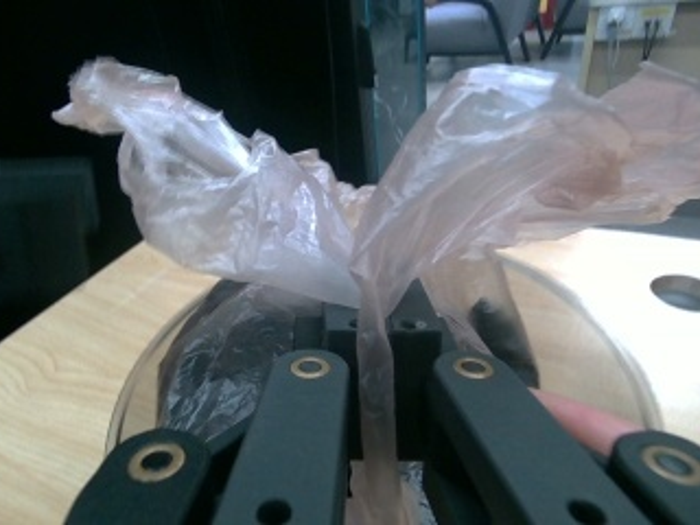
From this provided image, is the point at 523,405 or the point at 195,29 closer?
the point at 523,405

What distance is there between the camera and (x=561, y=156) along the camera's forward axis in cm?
9.6

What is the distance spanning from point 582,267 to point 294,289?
1.330 feet

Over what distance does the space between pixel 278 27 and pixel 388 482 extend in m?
1.429

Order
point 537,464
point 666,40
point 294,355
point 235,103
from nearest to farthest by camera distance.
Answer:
point 537,464 < point 294,355 < point 666,40 < point 235,103

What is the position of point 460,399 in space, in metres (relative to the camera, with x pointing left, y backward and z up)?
(-0.015, -0.065, -0.018)

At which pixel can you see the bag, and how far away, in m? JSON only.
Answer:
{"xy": [377, 329], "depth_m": 0.082}

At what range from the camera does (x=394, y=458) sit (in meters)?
0.082

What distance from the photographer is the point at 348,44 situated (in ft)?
4.366

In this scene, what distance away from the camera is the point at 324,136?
4.754 feet

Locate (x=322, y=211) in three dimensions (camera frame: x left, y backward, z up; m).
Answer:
(0.006, -0.107, 0.012)

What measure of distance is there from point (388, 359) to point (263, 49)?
1.458 metres

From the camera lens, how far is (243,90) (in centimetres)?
147.0

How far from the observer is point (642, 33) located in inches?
49.93

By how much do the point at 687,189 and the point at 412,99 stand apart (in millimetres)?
1856

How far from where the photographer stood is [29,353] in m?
0.416

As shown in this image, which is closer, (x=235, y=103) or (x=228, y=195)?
(x=228, y=195)

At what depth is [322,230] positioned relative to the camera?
102 millimetres
